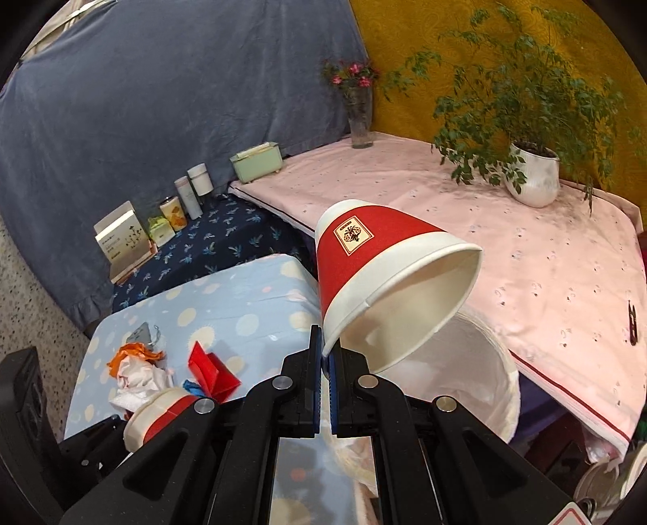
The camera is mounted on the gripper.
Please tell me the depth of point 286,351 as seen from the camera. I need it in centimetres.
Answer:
From where the picture was taken, point 286,351 is about 34.8 cm away.
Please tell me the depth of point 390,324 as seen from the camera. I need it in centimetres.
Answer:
From where the picture was taken, point 390,324 is about 15.0 cm away.
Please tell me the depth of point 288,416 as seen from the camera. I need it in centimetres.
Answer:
From where the picture was taken, point 288,416 is about 6.7 cm away.
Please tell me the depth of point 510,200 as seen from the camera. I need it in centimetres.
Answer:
From where the picture was taken, point 510,200 is about 46.4 cm away.
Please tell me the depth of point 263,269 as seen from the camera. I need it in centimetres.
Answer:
From where the picture was taken, point 263,269 is about 50.9 cm away.
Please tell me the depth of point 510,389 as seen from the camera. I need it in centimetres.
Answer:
From where the picture was taken, point 510,389 is about 20.1 cm away.
